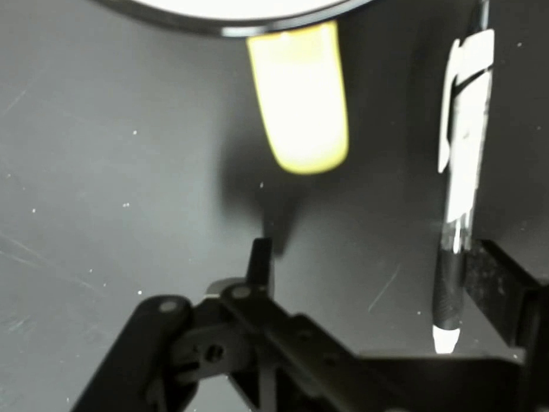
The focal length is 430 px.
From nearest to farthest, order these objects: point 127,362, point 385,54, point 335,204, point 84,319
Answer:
point 127,362 < point 385,54 < point 335,204 < point 84,319

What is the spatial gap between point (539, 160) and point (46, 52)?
0.180 metres

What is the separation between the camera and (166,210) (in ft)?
0.568

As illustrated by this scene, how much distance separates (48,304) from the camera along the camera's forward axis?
0.193 meters

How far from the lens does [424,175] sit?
0.526 ft

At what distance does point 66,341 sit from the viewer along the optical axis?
0.200 metres

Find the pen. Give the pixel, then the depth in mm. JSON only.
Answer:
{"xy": [465, 171], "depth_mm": 153}

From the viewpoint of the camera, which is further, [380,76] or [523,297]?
[380,76]

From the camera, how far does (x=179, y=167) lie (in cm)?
16.6

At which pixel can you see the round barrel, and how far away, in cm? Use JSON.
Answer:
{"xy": [467, 147], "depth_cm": 14.9}

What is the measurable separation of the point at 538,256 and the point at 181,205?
0.144 meters

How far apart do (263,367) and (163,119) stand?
9.9 cm

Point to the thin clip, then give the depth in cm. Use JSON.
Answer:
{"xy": [445, 132], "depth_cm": 15.2}

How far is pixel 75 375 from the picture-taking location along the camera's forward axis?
0.680 feet

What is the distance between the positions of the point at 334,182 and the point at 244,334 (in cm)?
7.7

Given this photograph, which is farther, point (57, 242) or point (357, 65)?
point (57, 242)

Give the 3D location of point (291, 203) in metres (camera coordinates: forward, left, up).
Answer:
(0.168, -0.007, 0.001)

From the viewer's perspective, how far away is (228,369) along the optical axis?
11.9 cm

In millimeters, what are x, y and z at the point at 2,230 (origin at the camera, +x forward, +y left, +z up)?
(181, 110, -10)

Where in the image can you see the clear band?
(455, 234)

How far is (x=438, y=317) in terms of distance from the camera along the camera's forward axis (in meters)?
0.174
